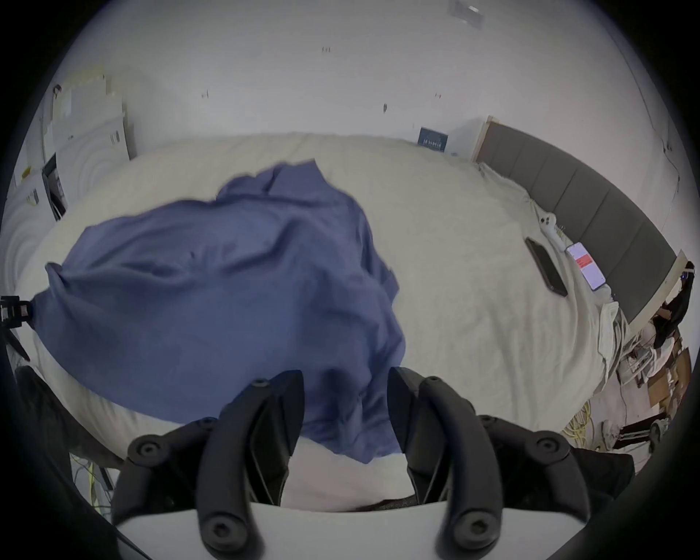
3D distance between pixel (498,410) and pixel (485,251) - 262 millimetres.
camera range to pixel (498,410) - 141 millimetres.
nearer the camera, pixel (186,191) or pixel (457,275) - Pixel (457,275).
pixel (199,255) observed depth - 199 millimetres.
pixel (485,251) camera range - 311 millimetres.
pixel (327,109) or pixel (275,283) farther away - Pixel (327,109).
